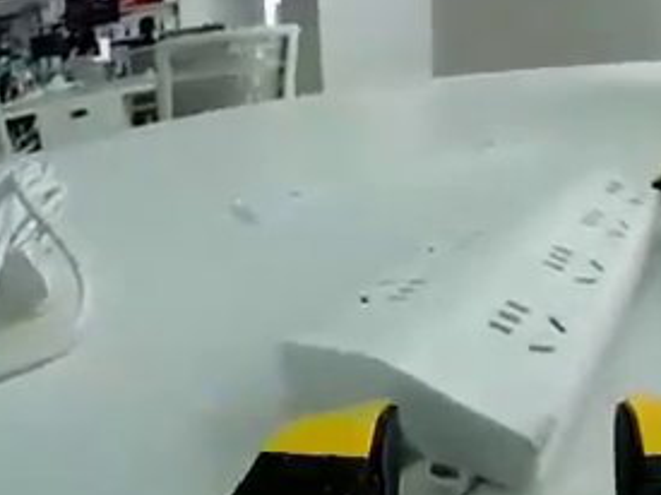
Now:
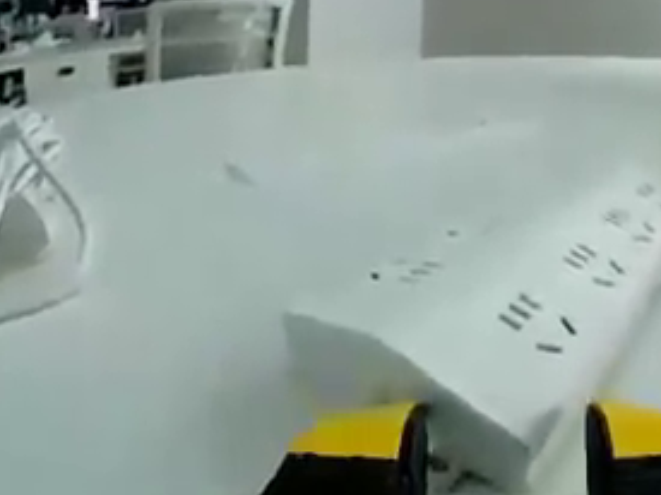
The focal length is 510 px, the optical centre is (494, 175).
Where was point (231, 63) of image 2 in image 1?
[245, 95]
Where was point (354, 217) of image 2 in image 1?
[357, 249]
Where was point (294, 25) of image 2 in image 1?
[304, 53]
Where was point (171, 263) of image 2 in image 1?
[171, 307]
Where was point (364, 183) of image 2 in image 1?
[368, 213]
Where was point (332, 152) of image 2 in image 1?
[338, 182]
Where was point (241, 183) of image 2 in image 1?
[244, 220]
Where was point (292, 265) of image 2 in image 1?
[291, 304]
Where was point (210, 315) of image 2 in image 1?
[207, 361]
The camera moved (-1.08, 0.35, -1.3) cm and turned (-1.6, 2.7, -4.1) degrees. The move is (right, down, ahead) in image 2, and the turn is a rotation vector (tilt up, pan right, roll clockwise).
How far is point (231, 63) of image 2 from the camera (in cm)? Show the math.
Same point in image 1: (245, 95)
Lens distortion: too large to triangulate
Estimated depth ~ 135.8 cm
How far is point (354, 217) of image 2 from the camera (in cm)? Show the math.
Same point in image 1: (357, 249)
Lens distortion: small
With the camera's turn undone = (357, 249) rotated by (1.6, -2.7, 4.1) degrees = (327, 225)
Parallax in x = 327 - 354 = -27 px
Pixels from centre = 327 - 494 = -167 px
Depth = (focal length * move right - pixels from centre * move ahead) / parallax = (510 * (-1.08) - (-167) * (-1.3)) / (-27) = (-550.8 - 217.1) / (-27) = -767.9 / (-27) = 28.4 cm
